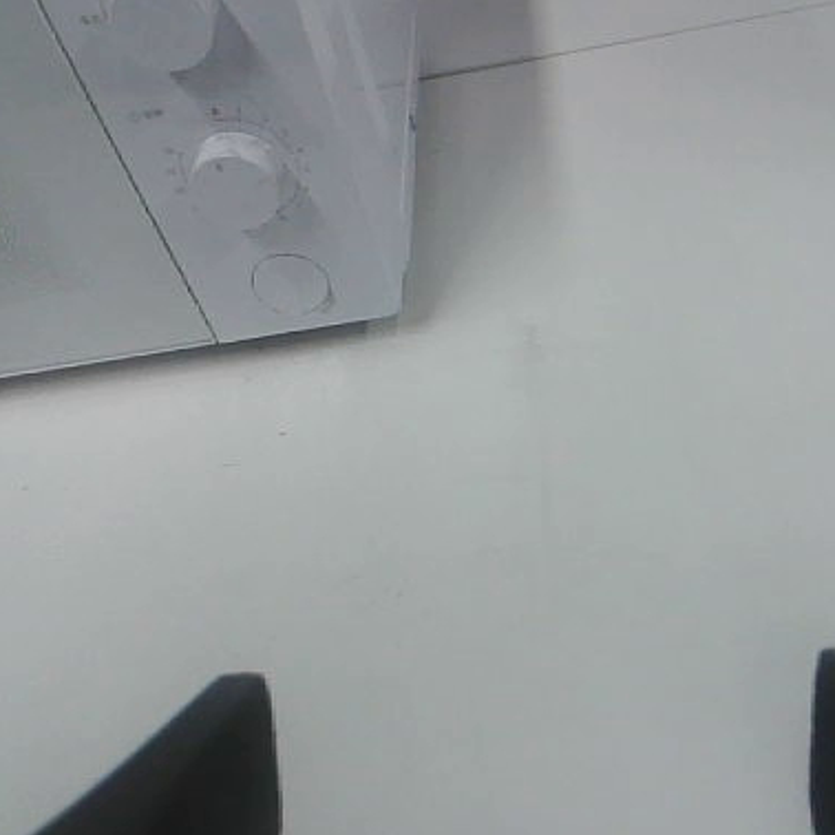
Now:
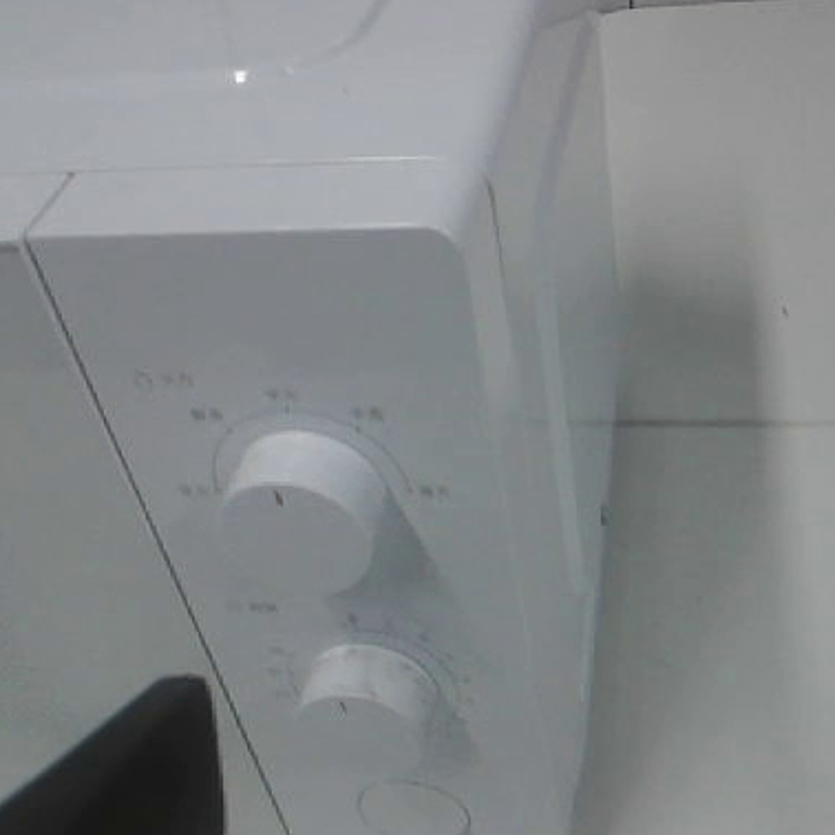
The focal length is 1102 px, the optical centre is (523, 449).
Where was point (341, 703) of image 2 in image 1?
[217, 164]
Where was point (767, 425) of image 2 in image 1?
[541, 58]
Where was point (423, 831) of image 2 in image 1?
[300, 301]
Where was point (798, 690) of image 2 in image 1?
[562, 210]
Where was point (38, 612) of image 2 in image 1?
[3, 148]
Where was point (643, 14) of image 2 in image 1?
out of view
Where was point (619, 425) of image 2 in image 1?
[423, 78]
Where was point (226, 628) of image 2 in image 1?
[133, 136]
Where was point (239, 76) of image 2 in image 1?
out of view
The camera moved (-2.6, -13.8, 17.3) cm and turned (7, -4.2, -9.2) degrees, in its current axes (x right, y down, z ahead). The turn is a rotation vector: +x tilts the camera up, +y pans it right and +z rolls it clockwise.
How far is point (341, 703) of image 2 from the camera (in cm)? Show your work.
Match in image 1: (217, 164)
Lens distortion: small
With the camera's turn undone = (217, 164) rotated by (-7, 4.2, 9.2) degrees = (345, 270)
Disparity in y = 270 - 703 = -433 px
Pixels from centre = 270 - 449 = -179 px
Depth = (focal length * move down - pixels from centre * move ahead) / disparity = (1102 * (-13.8) - (-179) * 17.3) / (-433) = (-15207.6 - (-3096.7)) / (-433) = -12110.9 / (-433) = 28.0 cm
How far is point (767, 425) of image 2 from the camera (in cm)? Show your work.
Match in image 1: (541, 58)
Lens distortion: small
With the camera's turn undone = (541, 58) rotated by (-7, 4.2, 9.2) degrees = (670, 216)
Disparity in y = 216 - 425 = -209 px
Pixels from centre = 216 - 449 = -233 px
Depth = (focal length * move down - pixels from centre * move ahead) / disparity = (1102 * (-13.8) - (-233) * 17.3) / (-209) = (-15207.6 - (-4030.9)) / (-209) = -11176.7 / (-209) = 53.5 cm
